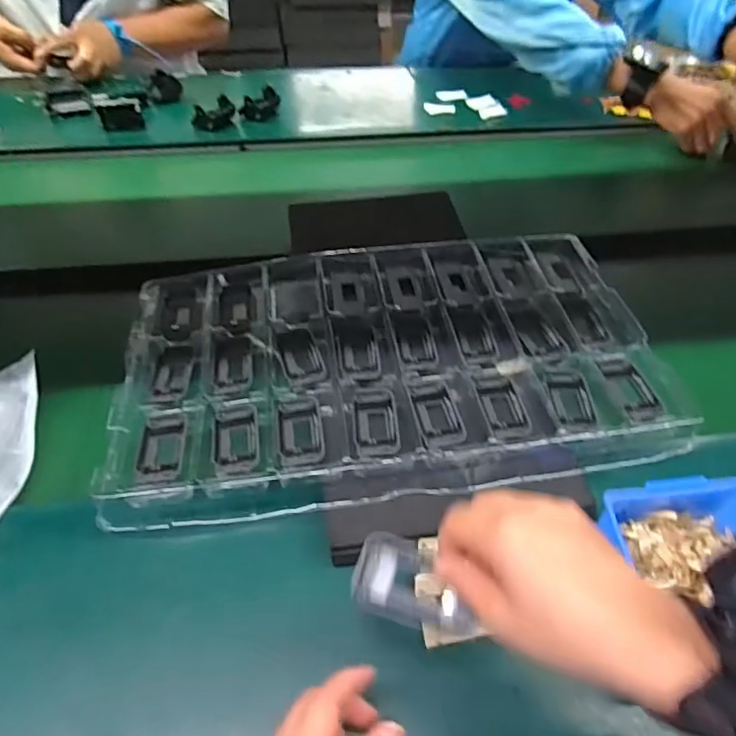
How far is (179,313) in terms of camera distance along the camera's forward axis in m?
0.617

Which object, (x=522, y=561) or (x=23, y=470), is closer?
(x=522, y=561)

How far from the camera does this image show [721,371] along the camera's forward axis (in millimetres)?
955

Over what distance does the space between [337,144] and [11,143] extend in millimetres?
546

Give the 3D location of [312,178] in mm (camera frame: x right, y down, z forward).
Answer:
(-96, -330, 983)

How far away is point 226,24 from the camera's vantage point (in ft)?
4.037

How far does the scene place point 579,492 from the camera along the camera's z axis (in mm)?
459

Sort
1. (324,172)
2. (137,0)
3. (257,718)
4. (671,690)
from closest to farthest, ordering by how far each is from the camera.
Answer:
(671,690)
(257,718)
(324,172)
(137,0)

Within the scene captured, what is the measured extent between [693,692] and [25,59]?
1.282m

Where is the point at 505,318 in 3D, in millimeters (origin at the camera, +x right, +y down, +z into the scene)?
(144, -50, 577)

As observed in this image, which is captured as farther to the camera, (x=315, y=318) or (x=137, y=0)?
(x=137, y=0)

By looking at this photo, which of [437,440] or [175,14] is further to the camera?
[175,14]

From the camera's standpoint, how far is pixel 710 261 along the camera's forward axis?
0.944 m

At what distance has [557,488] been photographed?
0.463 meters

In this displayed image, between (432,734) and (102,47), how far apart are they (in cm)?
122.3

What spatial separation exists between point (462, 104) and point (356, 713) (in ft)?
3.395

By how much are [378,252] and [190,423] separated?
0.300 metres

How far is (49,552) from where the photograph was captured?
0.456m

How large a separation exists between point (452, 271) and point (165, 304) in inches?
12.99

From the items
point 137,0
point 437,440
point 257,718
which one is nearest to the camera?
point 257,718

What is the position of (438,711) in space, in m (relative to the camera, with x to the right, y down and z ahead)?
(0.051, 0.248, 0.390)

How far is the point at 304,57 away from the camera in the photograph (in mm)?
2509

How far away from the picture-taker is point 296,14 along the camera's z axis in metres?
2.418
